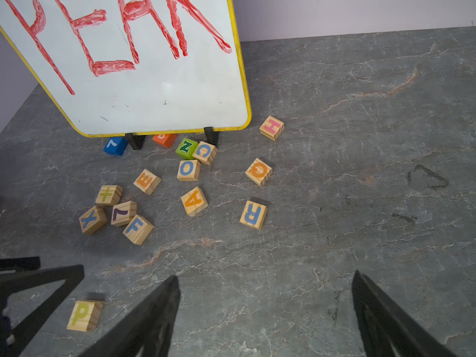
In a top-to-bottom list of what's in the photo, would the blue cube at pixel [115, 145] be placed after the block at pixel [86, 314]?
no

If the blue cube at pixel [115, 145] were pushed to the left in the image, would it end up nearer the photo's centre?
no

